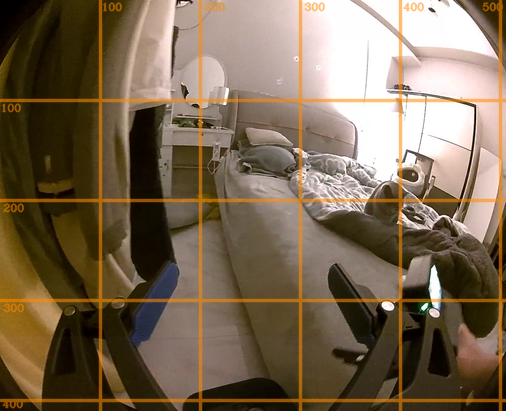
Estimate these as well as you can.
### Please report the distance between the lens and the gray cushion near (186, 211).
132.6 cm.

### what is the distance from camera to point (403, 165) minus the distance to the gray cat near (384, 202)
111.8 cm.

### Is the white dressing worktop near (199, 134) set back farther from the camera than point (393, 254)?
Yes.

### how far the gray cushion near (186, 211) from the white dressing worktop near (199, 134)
62.3 cm.

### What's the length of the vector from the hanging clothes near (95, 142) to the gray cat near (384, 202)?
77.4 cm.

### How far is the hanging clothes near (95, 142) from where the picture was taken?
17.6 cm.

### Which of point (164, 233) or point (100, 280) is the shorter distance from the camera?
Point (100, 280).

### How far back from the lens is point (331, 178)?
126.6 cm.

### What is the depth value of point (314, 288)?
40.1 cm.

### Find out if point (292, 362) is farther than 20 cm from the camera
Yes.

